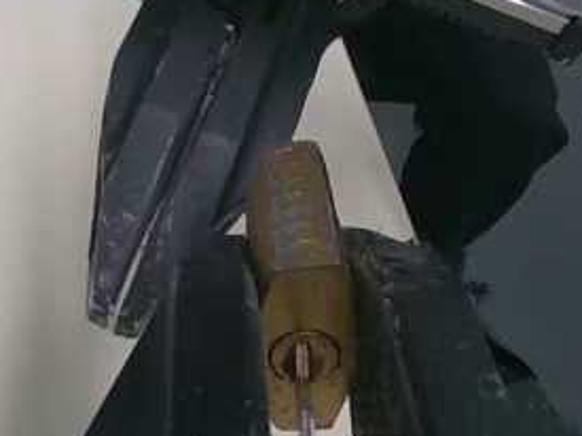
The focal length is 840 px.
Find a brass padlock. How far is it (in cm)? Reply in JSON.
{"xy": [301, 299], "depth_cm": 8.9}
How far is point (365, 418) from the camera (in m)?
0.084
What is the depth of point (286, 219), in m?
0.096
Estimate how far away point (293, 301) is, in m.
0.089
